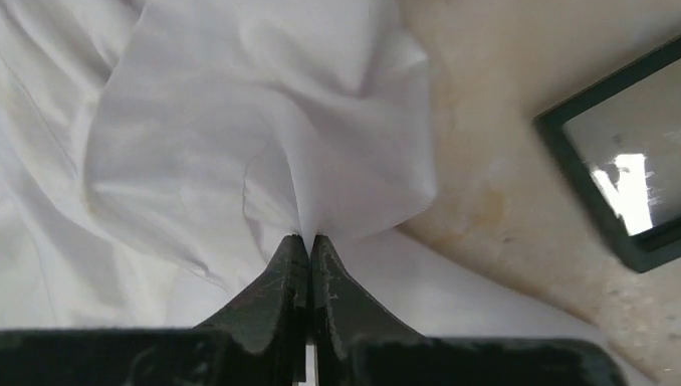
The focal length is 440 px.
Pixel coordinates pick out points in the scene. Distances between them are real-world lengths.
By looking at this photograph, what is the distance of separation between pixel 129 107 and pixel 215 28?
5.5 cm

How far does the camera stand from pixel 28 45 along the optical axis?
8.29 inches

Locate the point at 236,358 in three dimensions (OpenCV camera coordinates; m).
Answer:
(-0.009, 0.015, 0.039)

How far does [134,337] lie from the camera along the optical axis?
0.03 meters

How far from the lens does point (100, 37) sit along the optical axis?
210 mm

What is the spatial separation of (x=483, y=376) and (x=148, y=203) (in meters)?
0.19

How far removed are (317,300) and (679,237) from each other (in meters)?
0.15

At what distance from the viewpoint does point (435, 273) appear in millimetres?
203

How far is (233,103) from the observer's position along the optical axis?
0.19 meters

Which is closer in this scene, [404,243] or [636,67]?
[636,67]

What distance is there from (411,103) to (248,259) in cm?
10.1

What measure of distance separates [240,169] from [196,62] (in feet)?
0.18

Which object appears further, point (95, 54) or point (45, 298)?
point (45, 298)

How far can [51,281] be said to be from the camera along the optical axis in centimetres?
24.1

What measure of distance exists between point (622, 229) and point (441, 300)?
77 mm

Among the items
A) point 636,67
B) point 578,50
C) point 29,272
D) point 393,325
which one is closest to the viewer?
point 393,325

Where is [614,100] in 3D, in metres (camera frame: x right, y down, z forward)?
(0.112, -0.038, 0.180)

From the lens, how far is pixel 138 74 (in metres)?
0.20

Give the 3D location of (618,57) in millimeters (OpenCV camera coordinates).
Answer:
(113, -55, 179)

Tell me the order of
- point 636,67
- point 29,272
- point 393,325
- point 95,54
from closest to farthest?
point 393,325
point 636,67
point 95,54
point 29,272

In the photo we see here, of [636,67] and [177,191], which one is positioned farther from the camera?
[177,191]

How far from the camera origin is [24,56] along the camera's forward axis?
0.21 meters

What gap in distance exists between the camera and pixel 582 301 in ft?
0.63
